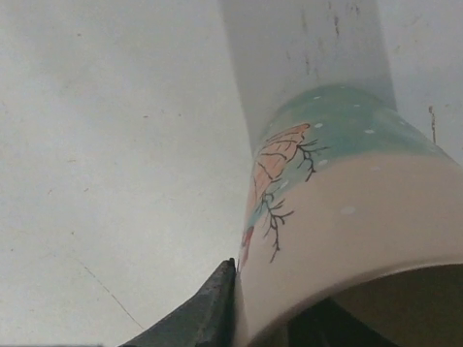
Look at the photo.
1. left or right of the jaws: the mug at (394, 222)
Right.
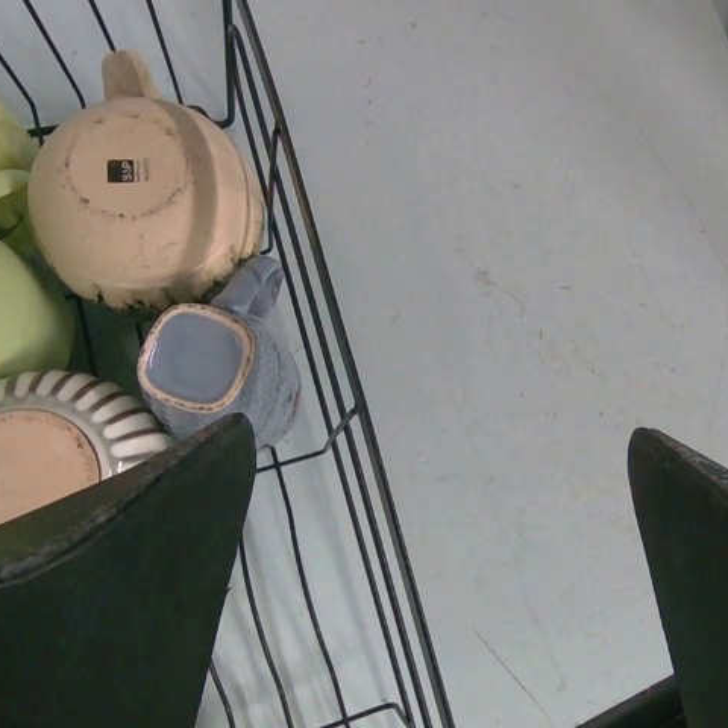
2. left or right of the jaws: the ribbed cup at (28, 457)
Left.
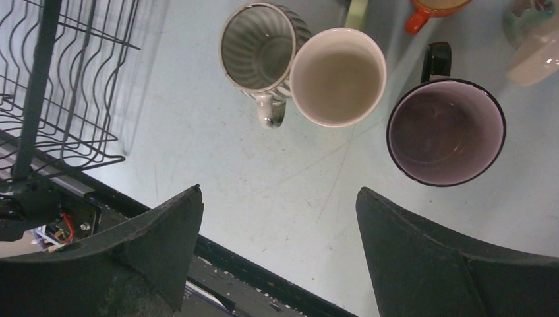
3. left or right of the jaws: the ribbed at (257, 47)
Left.
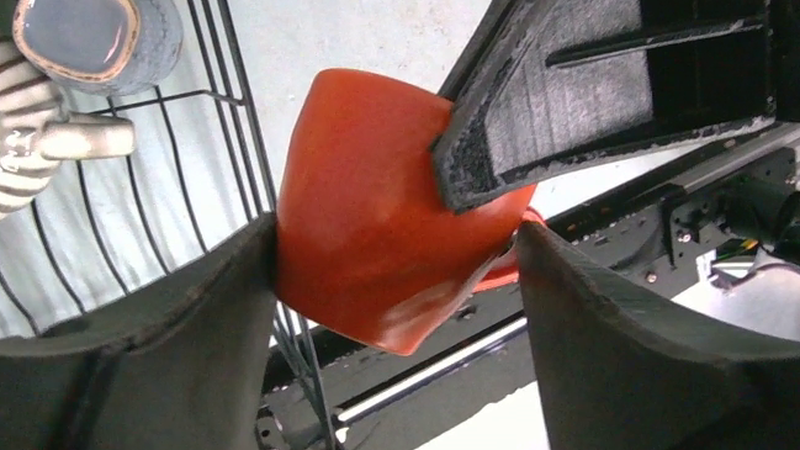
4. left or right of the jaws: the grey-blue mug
Left.
